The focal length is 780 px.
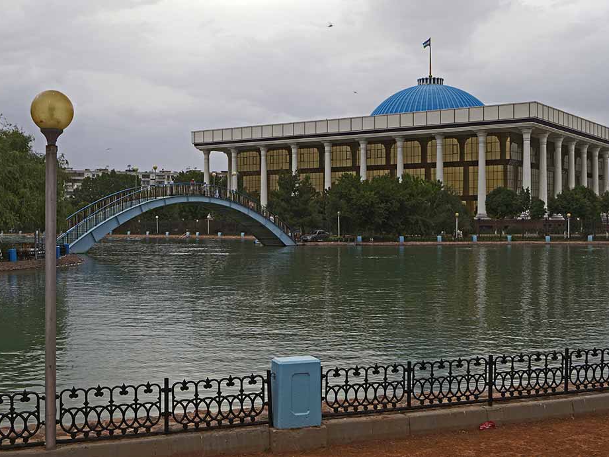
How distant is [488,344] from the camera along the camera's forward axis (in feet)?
51.9

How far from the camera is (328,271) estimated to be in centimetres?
3922

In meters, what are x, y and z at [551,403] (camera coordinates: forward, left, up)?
(9.94, -3.14, -2.22)

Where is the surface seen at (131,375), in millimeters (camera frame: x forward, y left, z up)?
(12782, 2831, -2410)

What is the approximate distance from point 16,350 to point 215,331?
4.43m

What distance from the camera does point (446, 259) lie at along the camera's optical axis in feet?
165

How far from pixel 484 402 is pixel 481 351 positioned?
17.1ft

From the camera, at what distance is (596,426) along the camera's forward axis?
958 centimetres

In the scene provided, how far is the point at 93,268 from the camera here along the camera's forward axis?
4141 centimetres

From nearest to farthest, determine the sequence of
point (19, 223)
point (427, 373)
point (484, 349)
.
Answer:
1. point (427, 373)
2. point (484, 349)
3. point (19, 223)

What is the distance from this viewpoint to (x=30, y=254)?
44.0 m

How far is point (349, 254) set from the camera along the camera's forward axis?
57.7m

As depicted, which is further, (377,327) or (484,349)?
(377,327)

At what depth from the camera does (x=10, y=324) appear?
19.3m

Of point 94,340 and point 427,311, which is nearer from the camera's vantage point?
point 94,340

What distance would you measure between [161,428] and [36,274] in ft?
101

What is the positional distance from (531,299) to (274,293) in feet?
28.1

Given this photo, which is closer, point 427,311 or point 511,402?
point 511,402

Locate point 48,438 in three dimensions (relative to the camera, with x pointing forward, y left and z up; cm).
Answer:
(802, 263, -215)

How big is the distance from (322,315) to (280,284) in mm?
10380

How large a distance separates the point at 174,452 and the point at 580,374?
7.99 m

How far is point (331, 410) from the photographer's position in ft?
31.5

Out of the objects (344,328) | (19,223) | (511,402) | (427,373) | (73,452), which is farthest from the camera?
(19,223)
